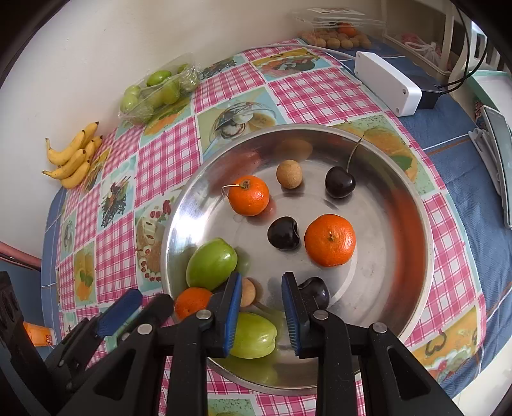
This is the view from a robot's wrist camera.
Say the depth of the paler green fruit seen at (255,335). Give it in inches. 5 inches from the camera.
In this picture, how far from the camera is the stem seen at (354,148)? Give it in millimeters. Roughly 152 millimeters from the viewpoint.
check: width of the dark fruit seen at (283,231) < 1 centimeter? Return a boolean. False
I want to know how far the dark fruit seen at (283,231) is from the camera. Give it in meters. Close to 0.16 meters.
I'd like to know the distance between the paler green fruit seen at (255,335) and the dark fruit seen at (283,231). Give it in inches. Approximately 3 inches.
